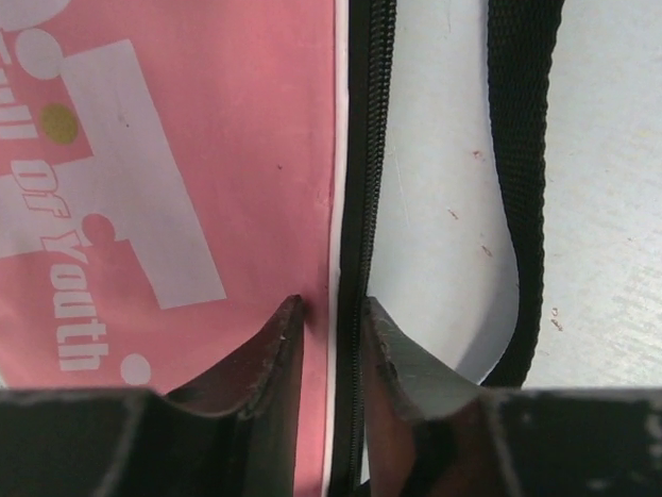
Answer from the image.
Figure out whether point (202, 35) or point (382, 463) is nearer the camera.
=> Point (382, 463).
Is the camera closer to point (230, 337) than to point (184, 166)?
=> No.
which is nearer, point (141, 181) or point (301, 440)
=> Point (141, 181).
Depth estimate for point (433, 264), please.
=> 13.9 cm.
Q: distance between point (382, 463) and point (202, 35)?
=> 10.8 cm.
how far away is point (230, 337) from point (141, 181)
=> 5.9 cm.
